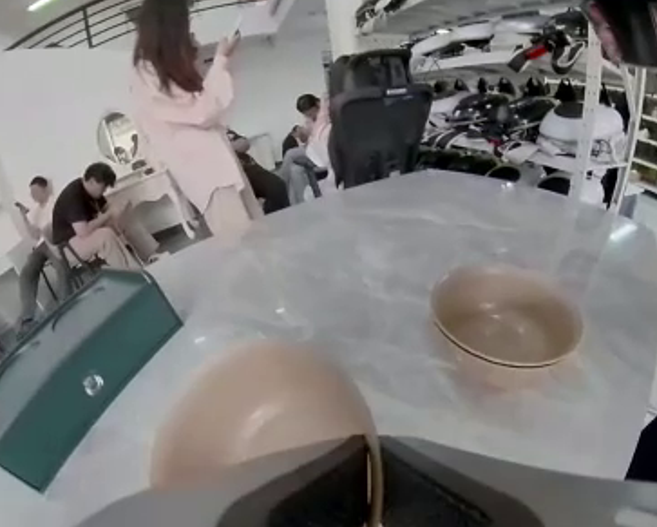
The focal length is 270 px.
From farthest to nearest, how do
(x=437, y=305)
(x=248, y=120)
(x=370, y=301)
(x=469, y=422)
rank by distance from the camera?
(x=248, y=120) > (x=370, y=301) > (x=437, y=305) > (x=469, y=422)

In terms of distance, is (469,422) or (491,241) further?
(491,241)

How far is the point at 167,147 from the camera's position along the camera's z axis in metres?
0.98

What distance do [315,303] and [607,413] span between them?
30.4cm

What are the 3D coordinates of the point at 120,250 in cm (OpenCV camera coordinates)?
(-176.1, -15.1, 209.2)

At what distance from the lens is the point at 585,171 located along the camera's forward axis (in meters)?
0.82

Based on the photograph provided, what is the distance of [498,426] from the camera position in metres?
0.15

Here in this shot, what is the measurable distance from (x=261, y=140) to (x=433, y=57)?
172.11 inches

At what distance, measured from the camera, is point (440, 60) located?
139.5 centimetres

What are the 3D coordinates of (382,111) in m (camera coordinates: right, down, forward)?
(0.220, -0.676, 1.130)

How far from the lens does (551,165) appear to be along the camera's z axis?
941 millimetres

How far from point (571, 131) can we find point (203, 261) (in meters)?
1.40

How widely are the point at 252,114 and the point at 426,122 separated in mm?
4616

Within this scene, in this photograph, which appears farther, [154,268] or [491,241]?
[154,268]

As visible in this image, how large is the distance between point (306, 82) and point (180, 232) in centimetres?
369.6

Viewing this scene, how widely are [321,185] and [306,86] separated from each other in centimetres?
455.7

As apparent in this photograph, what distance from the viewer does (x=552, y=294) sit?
0.621 ft

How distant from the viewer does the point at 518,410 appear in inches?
6.02

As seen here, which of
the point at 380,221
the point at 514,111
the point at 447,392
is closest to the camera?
the point at 447,392

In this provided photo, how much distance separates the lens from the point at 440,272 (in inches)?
12.87

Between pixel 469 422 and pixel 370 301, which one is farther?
pixel 370 301

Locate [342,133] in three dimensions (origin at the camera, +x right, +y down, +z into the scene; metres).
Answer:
(0.051, -0.556, 1.130)

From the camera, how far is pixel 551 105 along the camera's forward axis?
1.04 metres
